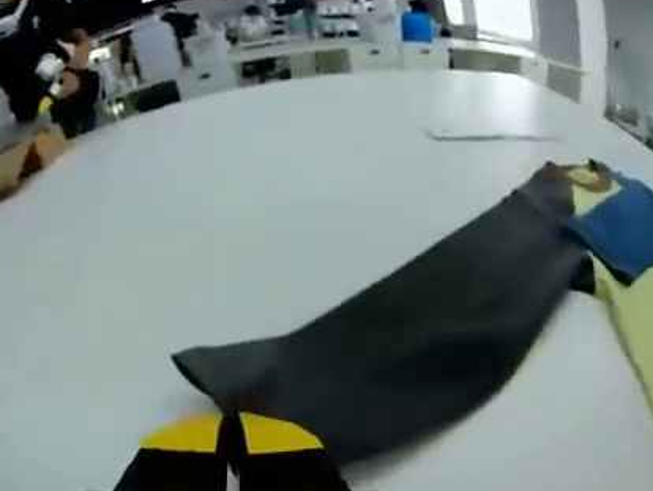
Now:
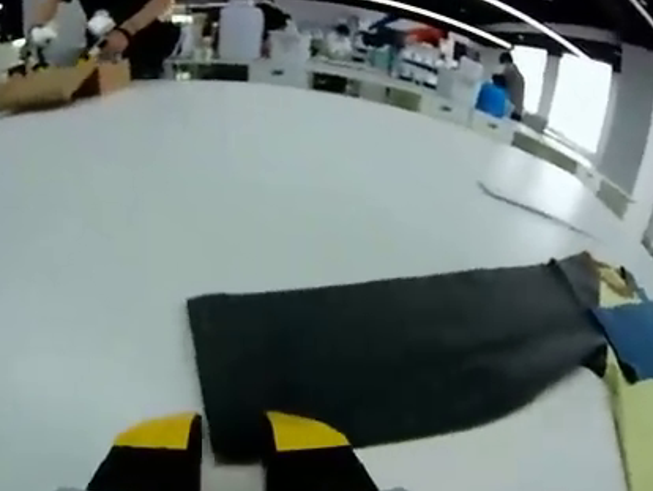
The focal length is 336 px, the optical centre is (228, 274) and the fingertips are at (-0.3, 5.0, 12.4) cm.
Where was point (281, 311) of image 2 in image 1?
[261, 352]
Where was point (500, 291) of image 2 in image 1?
[472, 248]
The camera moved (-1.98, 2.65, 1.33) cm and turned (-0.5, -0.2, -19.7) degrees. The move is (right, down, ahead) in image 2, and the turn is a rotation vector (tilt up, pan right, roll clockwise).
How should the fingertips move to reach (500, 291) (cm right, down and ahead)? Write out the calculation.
In image 1: (472, 248)
Lens distortion: too large to triangulate
Depth ≈ 18.7 cm
Right of the camera ≈ 20.1 cm
Down from the camera ≈ 1.3 cm
From the fingertips = (right, down, depth) - fingertips = (20.1, 1.3, 18.7) - (-0.3, 5.0, 12.4) = (20.4, -3.7, 6.3) cm
Between the fingers? no
